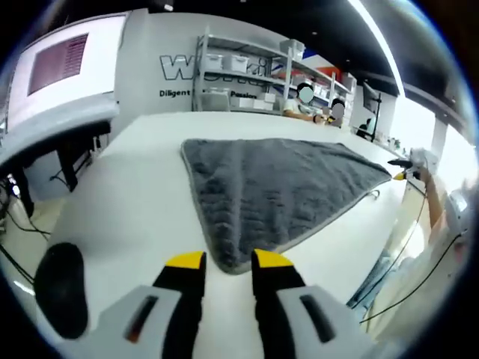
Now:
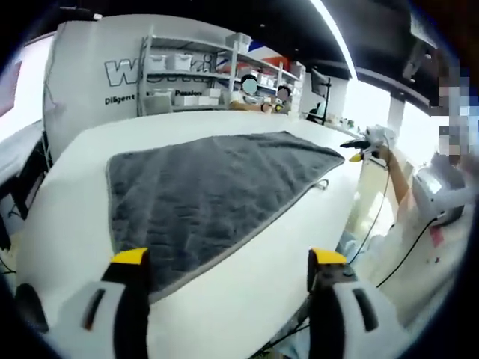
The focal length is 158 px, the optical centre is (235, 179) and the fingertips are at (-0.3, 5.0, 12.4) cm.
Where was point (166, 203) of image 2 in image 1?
[253, 186]
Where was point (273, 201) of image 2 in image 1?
[339, 199]
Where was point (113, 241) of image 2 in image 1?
[200, 213]
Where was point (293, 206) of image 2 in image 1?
[353, 206]
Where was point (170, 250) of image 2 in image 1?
[262, 225]
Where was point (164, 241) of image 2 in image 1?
[255, 217]
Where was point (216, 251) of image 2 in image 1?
[301, 230]
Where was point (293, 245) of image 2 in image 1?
[355, 237]
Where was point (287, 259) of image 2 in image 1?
[350, 250]
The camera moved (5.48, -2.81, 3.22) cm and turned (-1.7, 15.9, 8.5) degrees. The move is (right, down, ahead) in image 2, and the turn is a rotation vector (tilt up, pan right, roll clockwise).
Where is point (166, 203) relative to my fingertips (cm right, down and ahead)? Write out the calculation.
Same point in image 1: (253, 186)
Lens distortion: too large to triangulate
Depth ≈ 19.6 cm
Right of the camera ≈ -9.3 cm
Down from the camera ≈ 3.2 cm
From the fingertips = (right, down, depth) − fingertips = (-9.3, 3.2, 19.6) − (-0.3, 5.0, 12.4) = (-9.0, -1.8, 7.2) cm
Would the fingertips close on that exact spot? no
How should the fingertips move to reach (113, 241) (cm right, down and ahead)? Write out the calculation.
Same point in image 1: (200, 213)
Lens distortion: too large to triangulate
Depth ≈ 13.2 cm
Right of the camera ≈ -14.2 cm
Down from the camera ≈ 7.2 cm
From the fingertips = (right, down, depth) − fingertips = (-14.2, 7.2, 13.2) − (-0.3, 5.0, 12.4) = (-13.9, 2.2, 0.8) cm
Would the fingertips close on that exact spot? no
